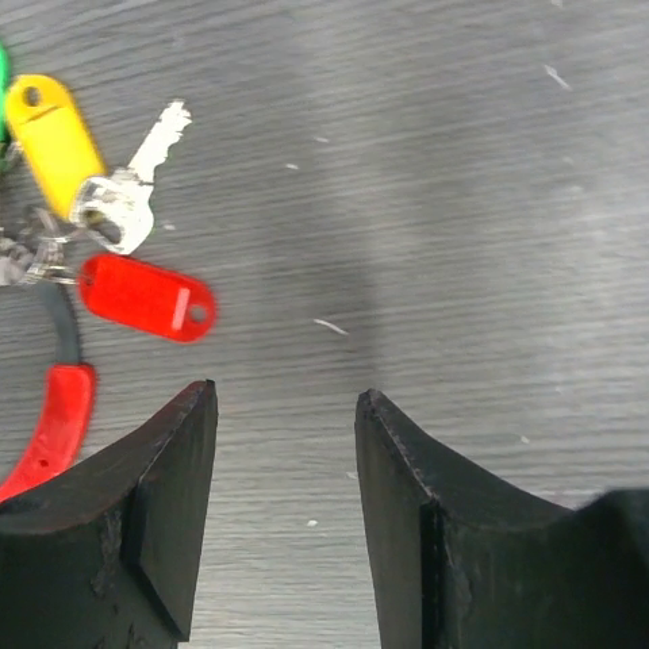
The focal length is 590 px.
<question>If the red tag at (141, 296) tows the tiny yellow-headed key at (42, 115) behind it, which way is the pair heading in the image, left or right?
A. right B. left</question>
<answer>A</answer>
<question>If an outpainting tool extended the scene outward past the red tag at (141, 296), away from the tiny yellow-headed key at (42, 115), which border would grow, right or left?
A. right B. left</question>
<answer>A</answer>
